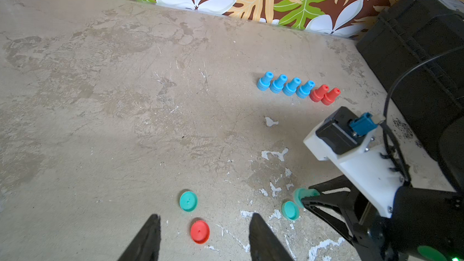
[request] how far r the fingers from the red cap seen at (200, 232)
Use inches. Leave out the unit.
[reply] 7.3
